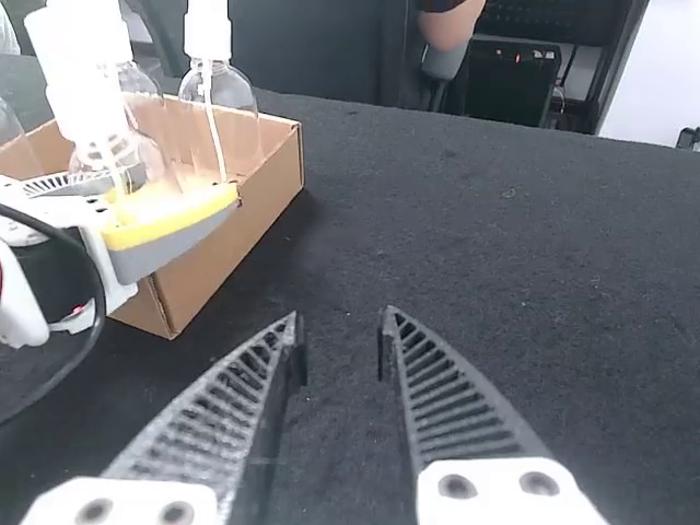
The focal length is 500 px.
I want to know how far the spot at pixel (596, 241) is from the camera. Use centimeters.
29.6 centimeters
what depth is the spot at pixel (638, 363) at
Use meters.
0.232 meters
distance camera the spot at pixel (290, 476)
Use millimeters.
195 millimeters
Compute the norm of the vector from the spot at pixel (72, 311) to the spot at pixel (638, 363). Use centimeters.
24.2 centimeters
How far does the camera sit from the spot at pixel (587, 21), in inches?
47.7 inches
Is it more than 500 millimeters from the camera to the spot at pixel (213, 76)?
no
